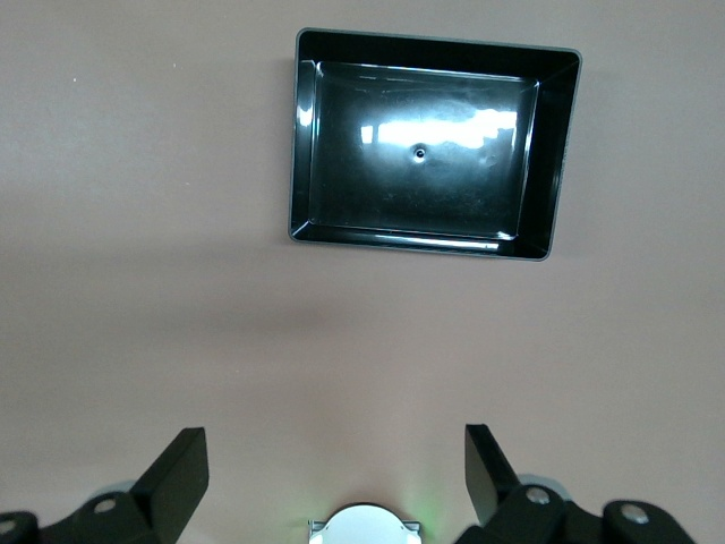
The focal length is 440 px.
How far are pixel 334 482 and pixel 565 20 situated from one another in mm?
761

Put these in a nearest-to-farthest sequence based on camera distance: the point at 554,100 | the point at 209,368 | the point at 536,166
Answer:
the point at 554,100 < the point at 536,166 < the point at 209,368

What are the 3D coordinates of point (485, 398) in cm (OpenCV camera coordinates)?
(18.8, 19.5, 68.5)

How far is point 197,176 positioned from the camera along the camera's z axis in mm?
615

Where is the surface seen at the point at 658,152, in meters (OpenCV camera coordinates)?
(0.403, -0.167, 0.596)

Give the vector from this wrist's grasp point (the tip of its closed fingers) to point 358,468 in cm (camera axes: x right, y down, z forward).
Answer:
(-0.1, 26.1, 55.6)

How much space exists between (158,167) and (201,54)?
0.163 metres

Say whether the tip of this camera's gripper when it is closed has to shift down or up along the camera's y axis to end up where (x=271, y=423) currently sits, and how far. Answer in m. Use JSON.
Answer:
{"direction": "down", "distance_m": 0.180}

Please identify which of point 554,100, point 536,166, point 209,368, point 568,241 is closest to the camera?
point 554,100

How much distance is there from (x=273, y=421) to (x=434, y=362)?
10.79 inches

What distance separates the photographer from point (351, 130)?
599 mm

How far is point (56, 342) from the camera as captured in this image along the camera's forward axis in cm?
67.8

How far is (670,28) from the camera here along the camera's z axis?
56.1 cm

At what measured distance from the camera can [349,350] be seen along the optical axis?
2.204 feet

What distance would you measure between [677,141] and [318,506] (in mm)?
779

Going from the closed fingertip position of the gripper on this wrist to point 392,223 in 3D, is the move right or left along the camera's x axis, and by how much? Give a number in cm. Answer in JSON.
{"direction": "right", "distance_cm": 4.9}

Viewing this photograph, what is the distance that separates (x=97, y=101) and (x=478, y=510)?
686 millimetres

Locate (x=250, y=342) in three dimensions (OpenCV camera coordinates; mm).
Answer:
(-176, 106, 672)

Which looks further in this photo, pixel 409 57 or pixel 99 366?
pixel 99 366

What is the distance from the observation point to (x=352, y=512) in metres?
0.717

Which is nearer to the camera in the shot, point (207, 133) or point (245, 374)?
point (207, 133)

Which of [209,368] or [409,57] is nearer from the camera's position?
[409,57]

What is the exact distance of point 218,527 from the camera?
752 millimetres

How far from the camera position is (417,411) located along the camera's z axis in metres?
0.693

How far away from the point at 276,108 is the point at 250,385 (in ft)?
1.367

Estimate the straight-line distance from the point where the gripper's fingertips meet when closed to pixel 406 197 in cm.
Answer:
48.9

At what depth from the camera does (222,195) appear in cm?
62.1
